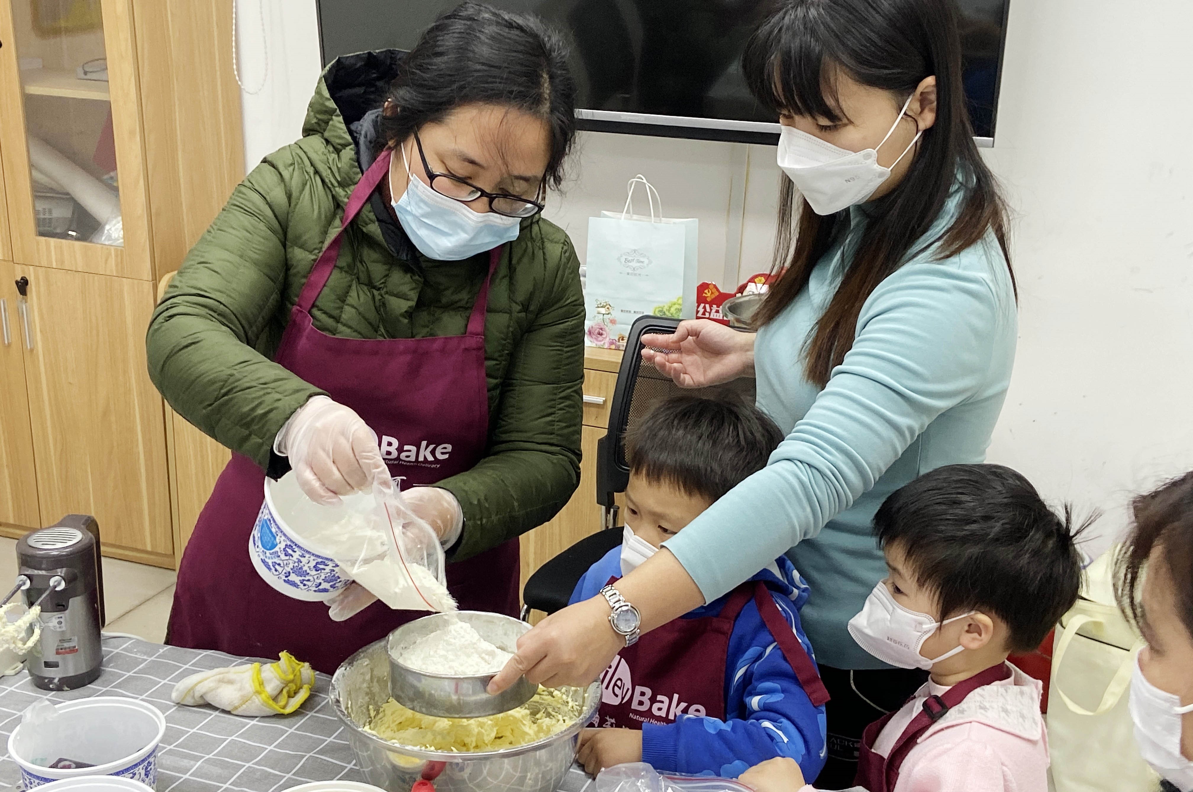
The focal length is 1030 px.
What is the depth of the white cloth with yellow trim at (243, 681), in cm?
116.6
